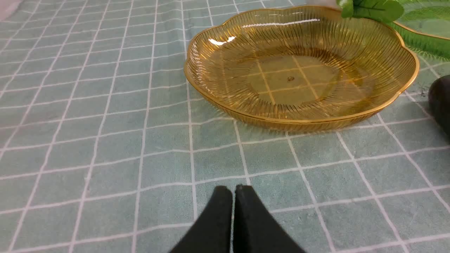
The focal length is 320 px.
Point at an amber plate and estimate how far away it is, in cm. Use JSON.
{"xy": [288, 70], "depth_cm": 39.8}
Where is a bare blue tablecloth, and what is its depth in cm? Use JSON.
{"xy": [88, 123], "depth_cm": 35.1}
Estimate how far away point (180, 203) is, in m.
0.263
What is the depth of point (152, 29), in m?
0.520
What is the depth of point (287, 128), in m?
0.289
